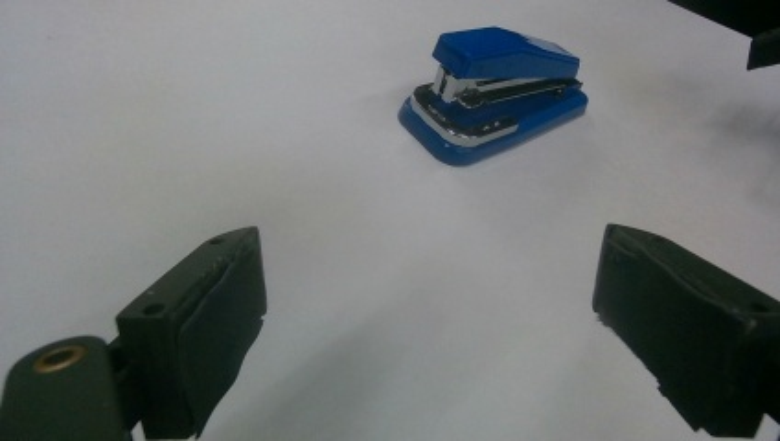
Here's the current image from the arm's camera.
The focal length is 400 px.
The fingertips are 5.3 centimetres off the work surface.
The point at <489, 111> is 1.7 centimetres above the work surface.
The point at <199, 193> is 0.0 centimetres above the work surface.
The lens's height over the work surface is 14.2 centimetres.
